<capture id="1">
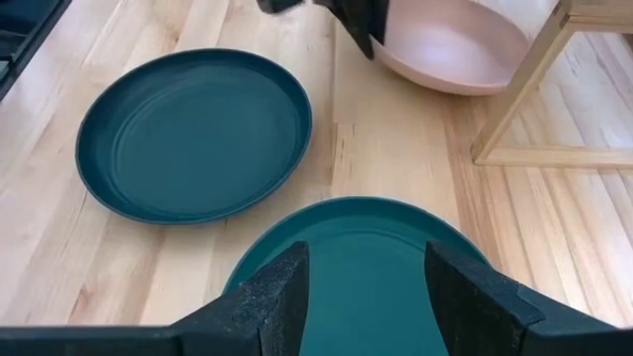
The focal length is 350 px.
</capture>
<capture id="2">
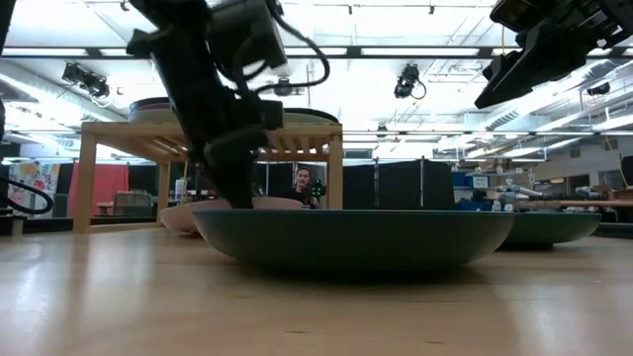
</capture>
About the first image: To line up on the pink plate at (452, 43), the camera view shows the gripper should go up.
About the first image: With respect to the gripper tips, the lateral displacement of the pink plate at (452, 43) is 126 mm right.
